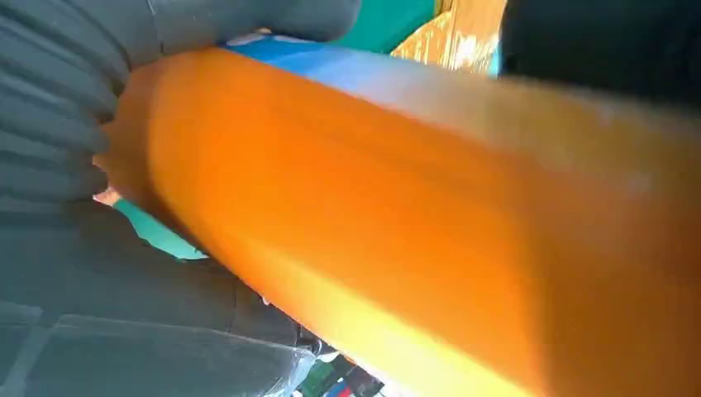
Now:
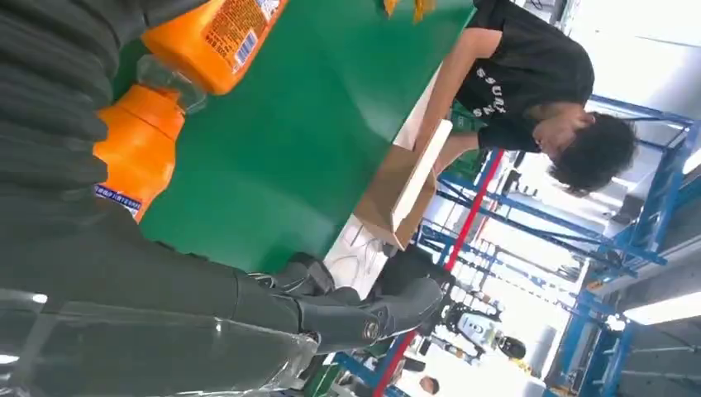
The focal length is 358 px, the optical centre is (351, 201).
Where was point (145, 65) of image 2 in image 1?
out of view
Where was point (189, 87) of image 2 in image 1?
out of view
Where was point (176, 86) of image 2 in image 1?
out of view
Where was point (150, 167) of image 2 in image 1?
out of view
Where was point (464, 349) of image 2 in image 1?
out of view
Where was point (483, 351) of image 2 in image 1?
out of view
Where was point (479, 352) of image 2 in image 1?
out of view
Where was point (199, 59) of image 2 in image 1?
out of view
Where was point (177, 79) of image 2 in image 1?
out of view
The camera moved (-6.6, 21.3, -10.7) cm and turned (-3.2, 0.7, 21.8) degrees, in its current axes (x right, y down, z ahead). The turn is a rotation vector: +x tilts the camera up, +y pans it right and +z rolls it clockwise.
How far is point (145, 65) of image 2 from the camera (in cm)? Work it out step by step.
In image 1: out of view, so can't triangulate
Depth by eye ≈ 30.5 cm
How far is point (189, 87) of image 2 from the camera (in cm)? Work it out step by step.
In image 1: out of view, so can't triangulate
Depth by eye ≈ 31.6 cm
